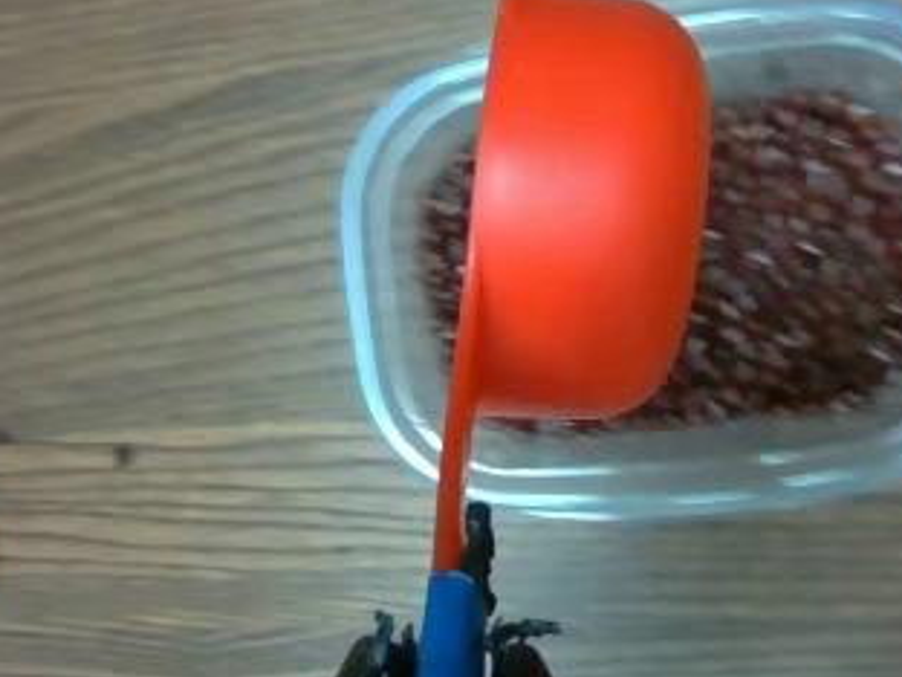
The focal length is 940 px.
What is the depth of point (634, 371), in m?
0.124
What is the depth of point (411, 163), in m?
0.251
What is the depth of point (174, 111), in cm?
32.7
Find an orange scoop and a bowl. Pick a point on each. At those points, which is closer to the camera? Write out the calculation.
Orange scoop: pixel (588, 203), depth ≈ 11.3 cm
Bowl: pixel (860, 44), depth ≈ 21.8 cm
Compare the depths: 11.3 < 21.8
Answer: orange scoop
